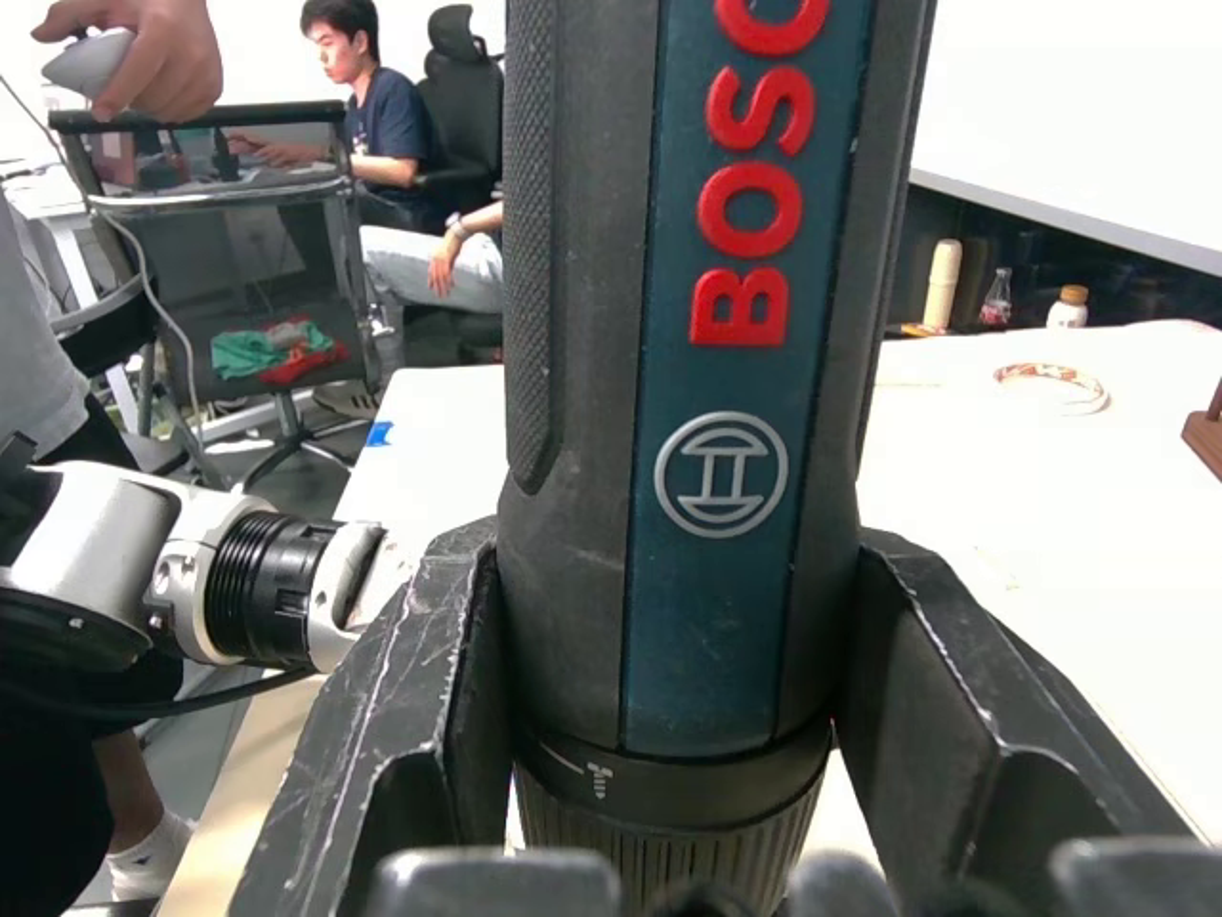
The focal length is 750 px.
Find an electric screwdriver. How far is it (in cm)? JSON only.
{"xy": [707, 153], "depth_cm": 5.8}
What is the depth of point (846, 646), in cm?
8.0
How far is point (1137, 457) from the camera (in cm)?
54.5
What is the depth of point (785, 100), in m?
0.06
